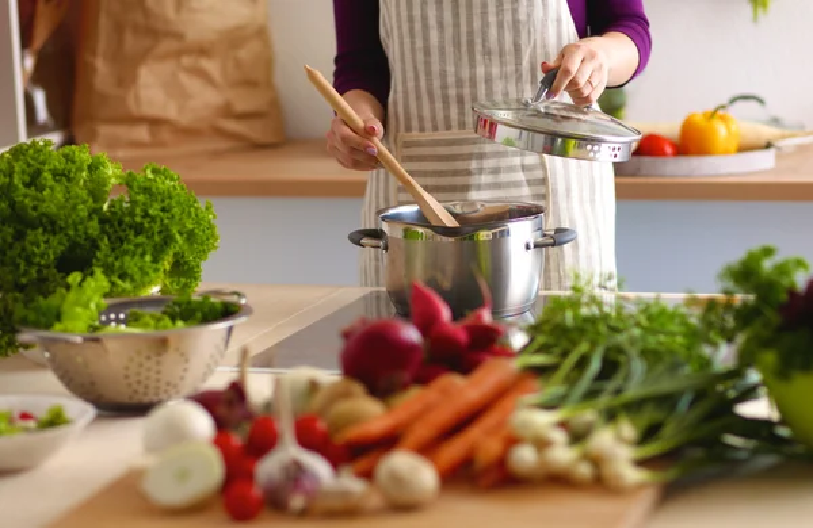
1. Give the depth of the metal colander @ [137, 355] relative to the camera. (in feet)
6.8 feet or so.
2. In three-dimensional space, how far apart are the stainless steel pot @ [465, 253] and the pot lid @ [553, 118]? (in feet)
Looks like 0.7 feet.
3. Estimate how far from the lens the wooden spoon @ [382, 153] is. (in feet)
Close to 8.4 feet.
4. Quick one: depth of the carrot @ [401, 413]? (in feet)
The carrot @ [401, 413] sits about 6.2 feet away.
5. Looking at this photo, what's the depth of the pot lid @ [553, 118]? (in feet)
Estimated at 8.2 feet.
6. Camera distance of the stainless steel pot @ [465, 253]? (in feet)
About 7.9 feet.
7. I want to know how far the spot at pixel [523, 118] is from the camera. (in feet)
8.1 feet, roughly.
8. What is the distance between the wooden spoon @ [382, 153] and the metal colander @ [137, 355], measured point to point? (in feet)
Approximately 1.9 feet.
